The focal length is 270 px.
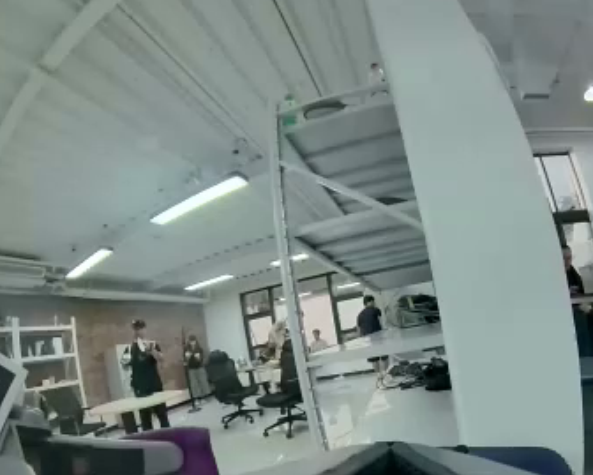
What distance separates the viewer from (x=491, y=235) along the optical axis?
41.8cm

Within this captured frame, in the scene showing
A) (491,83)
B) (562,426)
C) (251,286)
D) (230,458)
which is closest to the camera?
(562,426)

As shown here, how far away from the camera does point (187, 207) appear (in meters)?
2.913

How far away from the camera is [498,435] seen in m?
0.301

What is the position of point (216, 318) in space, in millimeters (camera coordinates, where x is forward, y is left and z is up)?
(5445, 1674, -1548)

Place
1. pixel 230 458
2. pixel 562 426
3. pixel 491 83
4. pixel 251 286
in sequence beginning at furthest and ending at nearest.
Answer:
pixel 251 286
pixel 230 458
pixel 491 83
pixel 562 426

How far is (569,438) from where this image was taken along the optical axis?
221 millimetres

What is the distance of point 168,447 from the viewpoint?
16.8 cm

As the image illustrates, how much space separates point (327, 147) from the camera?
1.201m

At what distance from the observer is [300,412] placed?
2970 mm

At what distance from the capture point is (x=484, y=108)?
496 millimetres

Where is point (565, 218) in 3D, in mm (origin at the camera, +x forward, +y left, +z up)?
(3836, -5409, 833)

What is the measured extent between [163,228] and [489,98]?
4279 millimetres

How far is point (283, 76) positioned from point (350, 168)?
3.886 ft

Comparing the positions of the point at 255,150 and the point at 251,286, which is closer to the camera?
the point at 255,150

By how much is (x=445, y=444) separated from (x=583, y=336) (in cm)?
200.3

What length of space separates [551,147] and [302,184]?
5.475 m

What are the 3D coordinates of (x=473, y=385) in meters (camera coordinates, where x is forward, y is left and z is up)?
(0.357, -0.313, -0.264)

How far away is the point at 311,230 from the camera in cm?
91.3

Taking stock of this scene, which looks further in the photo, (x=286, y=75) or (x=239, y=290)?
(x=239, y=290)

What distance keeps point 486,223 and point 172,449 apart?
56.3cm

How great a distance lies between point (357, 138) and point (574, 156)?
6.438 meters

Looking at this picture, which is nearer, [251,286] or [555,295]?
[555,295]
